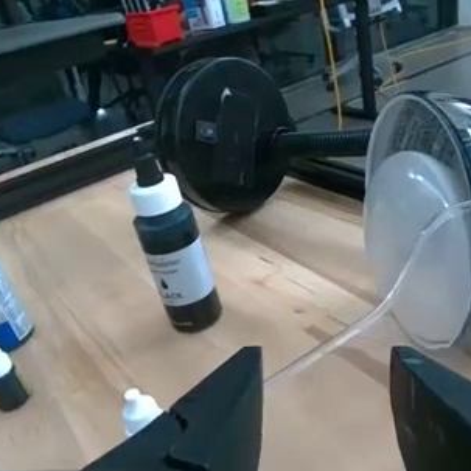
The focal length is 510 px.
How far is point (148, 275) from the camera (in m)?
0.39
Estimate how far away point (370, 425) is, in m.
0.24
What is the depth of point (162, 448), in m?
0.06
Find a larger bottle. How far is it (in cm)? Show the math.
Pixel: (167, 226)
Edge pixels: (140, 243), (196, 225)
Size in the image = sqrt((196 - 140)**2 + (243 - 225)**2) = 59 px
Physical size ~ 3.4 cm
Distance = focal length * physical size / size in the image = 510 * 3.4 / 59 = 29.4 cm
